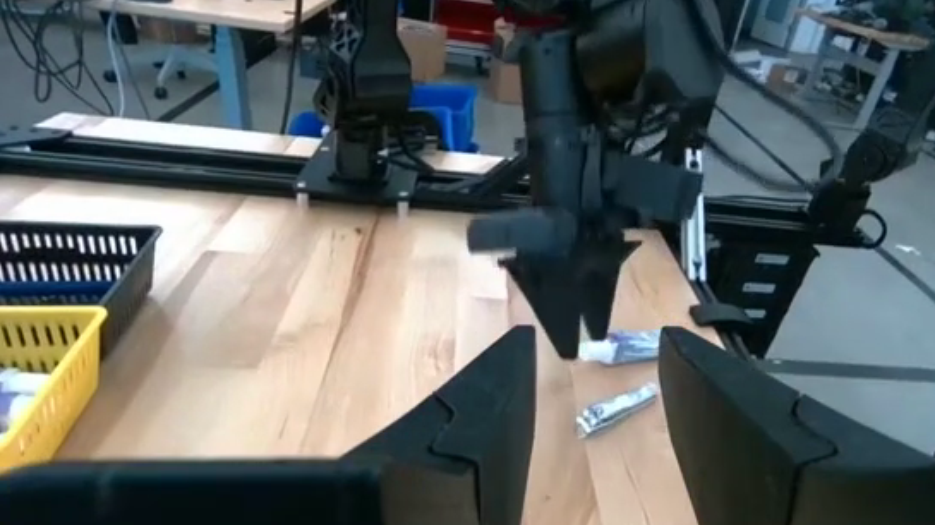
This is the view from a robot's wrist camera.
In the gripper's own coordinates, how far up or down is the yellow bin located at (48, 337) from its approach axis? 10.5 cm down
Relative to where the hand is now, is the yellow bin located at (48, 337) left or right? left
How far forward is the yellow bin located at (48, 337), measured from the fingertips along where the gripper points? about 20.4 cm
